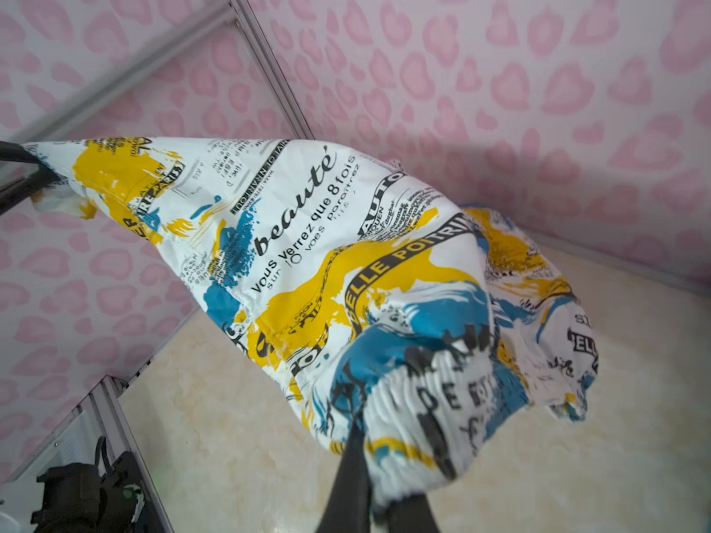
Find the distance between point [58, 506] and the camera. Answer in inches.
About 16.5 in.
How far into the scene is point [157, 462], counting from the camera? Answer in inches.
About 22.1 in.
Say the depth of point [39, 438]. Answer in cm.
About 68.8 cm.
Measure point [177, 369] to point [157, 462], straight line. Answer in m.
About 0.161 m.
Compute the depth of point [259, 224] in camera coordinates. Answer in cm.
About 22.4 cm.
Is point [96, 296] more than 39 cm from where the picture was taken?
Yes.
